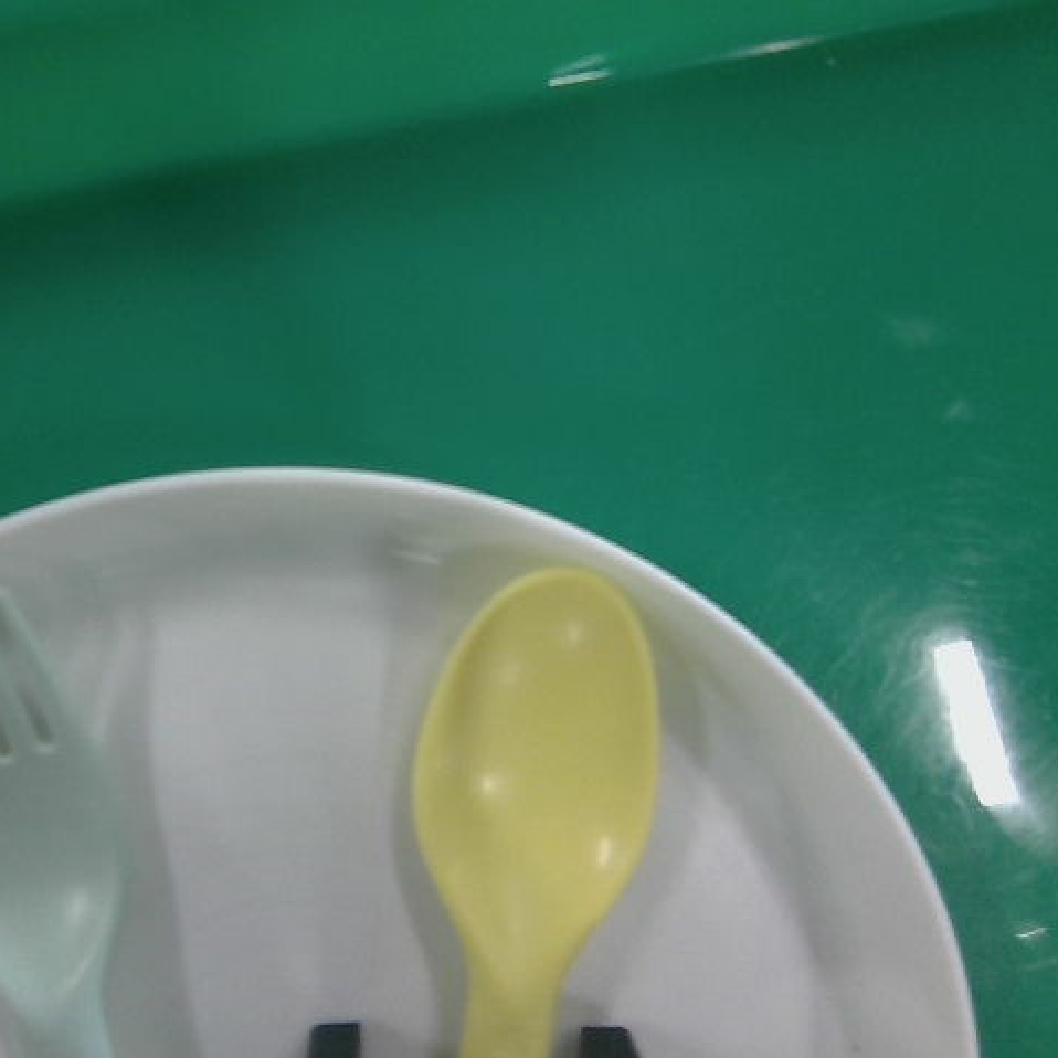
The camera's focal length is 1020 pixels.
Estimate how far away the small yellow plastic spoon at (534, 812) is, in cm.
14.3
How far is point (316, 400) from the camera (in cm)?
15.2
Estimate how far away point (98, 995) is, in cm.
14.8
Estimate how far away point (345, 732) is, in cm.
15.1
